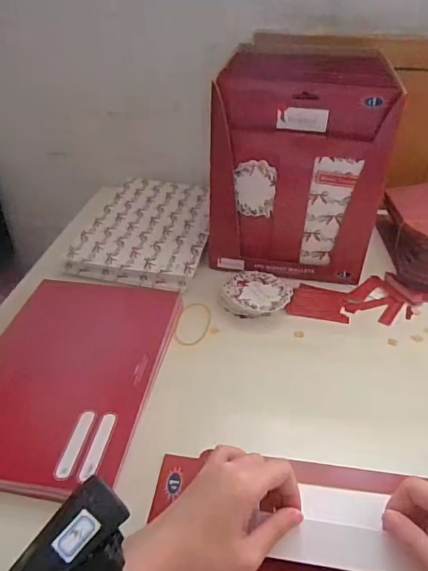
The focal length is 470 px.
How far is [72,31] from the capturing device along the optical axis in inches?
35.72

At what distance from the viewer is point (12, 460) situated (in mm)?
429

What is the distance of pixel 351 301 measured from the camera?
1.907 feet

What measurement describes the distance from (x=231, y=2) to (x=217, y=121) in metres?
0.30

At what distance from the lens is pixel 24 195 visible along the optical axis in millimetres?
929

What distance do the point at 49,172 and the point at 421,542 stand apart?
889 millimetres

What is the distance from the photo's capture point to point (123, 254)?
2.023 ft

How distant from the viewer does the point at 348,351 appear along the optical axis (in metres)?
0.51

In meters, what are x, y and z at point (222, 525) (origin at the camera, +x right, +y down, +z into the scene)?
(0.005, 0.153, 0.296)

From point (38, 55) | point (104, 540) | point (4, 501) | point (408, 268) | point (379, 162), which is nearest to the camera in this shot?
point (104, 540)

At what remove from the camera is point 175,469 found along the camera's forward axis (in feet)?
1.29

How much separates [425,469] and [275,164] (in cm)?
35.0

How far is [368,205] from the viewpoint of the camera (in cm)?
54.8

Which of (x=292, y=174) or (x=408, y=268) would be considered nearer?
(x=292, y=174)

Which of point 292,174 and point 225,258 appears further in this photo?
point 225,258

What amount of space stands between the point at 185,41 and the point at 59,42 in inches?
12.22

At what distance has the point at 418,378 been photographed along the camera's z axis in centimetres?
48.2

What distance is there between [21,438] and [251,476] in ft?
0.80

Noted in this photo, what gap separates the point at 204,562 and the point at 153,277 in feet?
1.20

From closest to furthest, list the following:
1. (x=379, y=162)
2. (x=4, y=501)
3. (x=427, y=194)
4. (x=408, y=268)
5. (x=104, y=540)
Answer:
(x=104, y=540)
(x=4, y=501)
(x=379, y=162)
(x=408, y=268)
(x=427, y=194)

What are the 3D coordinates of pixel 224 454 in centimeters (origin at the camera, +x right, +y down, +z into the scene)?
(0.8, 13.6, 37.3)

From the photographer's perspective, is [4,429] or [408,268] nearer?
[4,429]

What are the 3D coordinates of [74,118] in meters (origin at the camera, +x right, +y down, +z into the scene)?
(-0.281, -0.336, 0.939)
